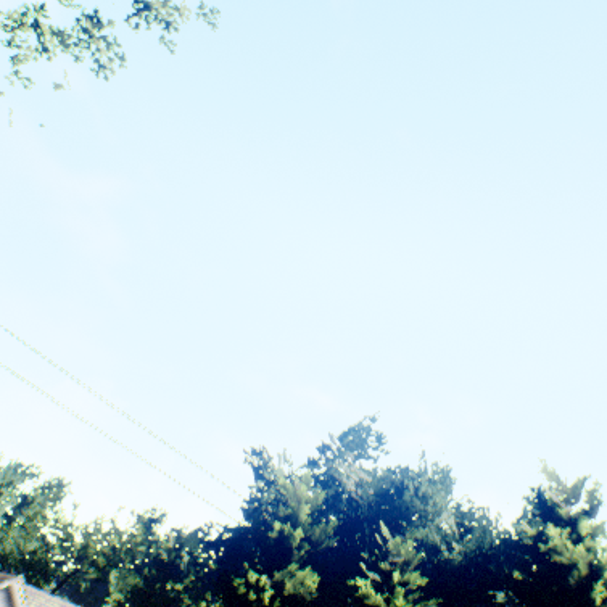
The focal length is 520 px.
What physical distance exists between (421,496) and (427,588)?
2.90 meters

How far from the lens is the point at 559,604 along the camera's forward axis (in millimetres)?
10455

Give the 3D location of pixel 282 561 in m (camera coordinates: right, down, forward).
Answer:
(-0.39, 7.51, 16.17)

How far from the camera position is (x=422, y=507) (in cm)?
1854

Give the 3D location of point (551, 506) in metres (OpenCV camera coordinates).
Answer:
(5.89, 4.67, 11.83)

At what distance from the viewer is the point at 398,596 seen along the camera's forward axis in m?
12.8

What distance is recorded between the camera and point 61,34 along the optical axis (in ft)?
45.5

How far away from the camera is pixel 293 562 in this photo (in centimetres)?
1516

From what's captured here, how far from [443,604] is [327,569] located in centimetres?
399

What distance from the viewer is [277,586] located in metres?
16.1

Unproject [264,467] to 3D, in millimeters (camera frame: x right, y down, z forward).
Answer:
(-1304, 6679, 22431)

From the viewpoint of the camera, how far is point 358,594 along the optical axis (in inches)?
515

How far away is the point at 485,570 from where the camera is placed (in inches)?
642

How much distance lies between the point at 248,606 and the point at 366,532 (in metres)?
4.41

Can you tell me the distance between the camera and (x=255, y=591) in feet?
50.6
